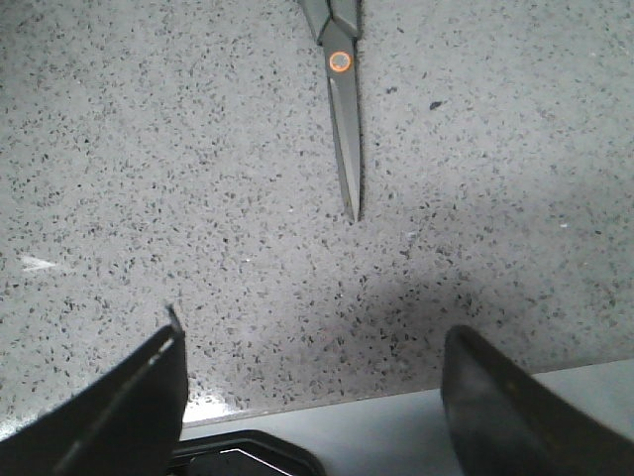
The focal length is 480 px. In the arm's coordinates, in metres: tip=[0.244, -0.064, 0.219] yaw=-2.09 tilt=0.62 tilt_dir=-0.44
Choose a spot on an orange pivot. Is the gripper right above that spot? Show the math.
Orange pivot: at (340, 61)
Where the gripper would land: (336, 358)
Gap right in the image ≈ 0.007 m
Gap up in the image ≈ 0.145 m
Image right, in the arm's axes = (cos(yaw), sin(yaw)) = (cos(-2.09), sin(-2.09)) = (-0.496, -0.868)
Image up, in the arm's axes = (-sin(yaw), cos(yaw)) = (0.868, -0.496)
Move = gap right × image right + gap up × image up = 0.007 × (-0.496, -0.868) + 0.145 × (0.868, -0.496) = (0.122, -0.078) m
Goal = tip + move = (0.244, -0.064) + (0.122, -0.078) = (0.366, -0.142) m
Distance to move = √(0.122² + (-0.078)²) = 0.145 m
Lined up (within 0.02 m)? 0.145 ≥ 0.02, so no
